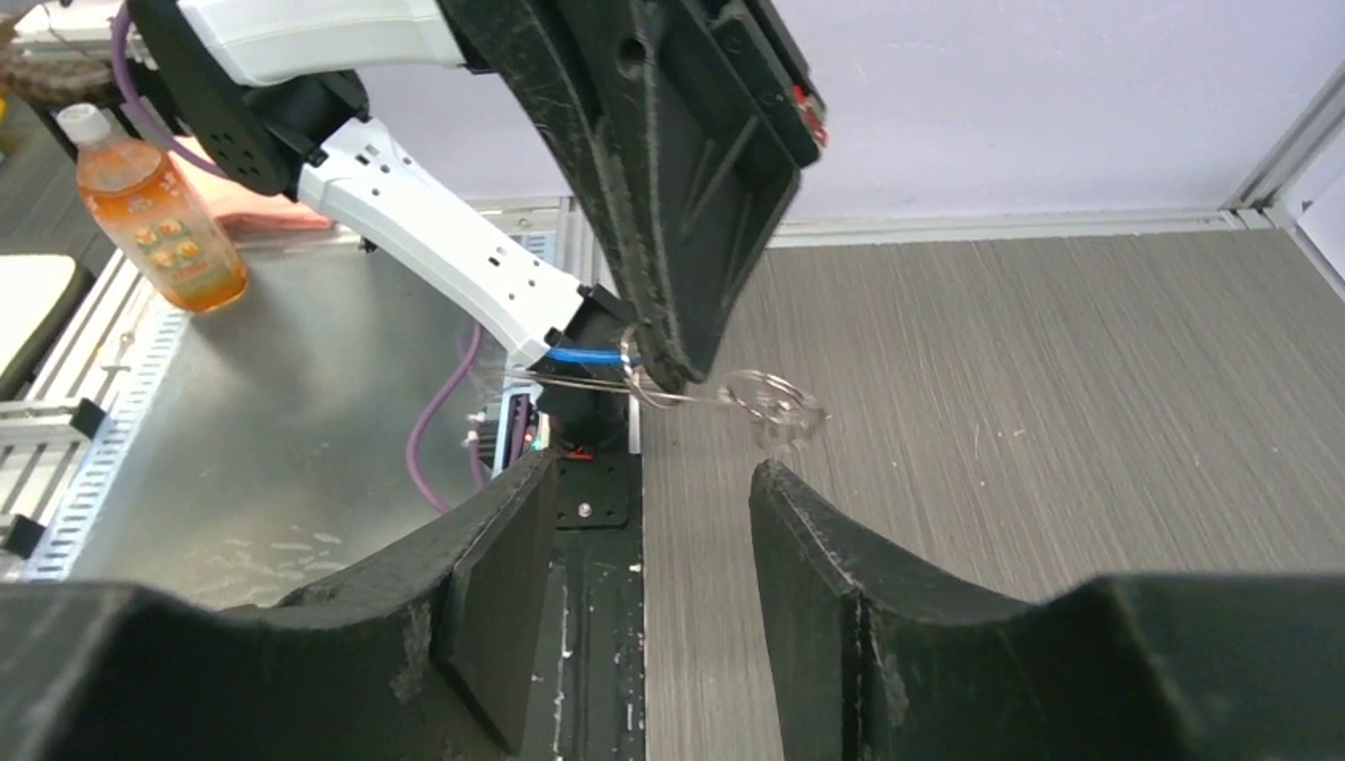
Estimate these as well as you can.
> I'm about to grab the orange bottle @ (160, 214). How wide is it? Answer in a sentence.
The orange bottle @ (160, 214) is roughly 8.3 cm across.
